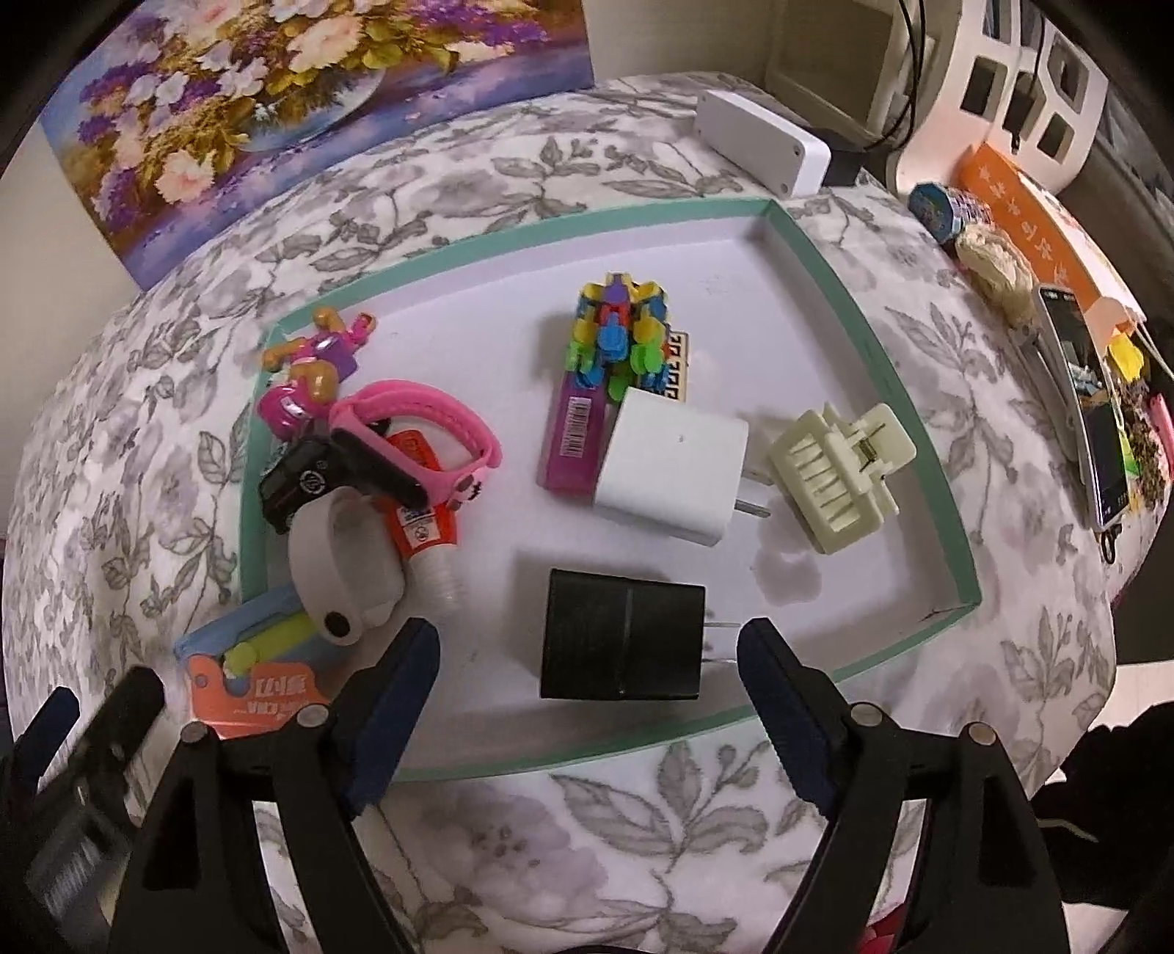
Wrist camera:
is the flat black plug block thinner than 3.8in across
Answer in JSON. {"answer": true}
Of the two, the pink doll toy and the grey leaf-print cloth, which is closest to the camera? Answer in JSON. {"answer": "grey leaf-print cloth"}
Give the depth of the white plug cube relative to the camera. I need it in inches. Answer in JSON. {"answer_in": 5.3}
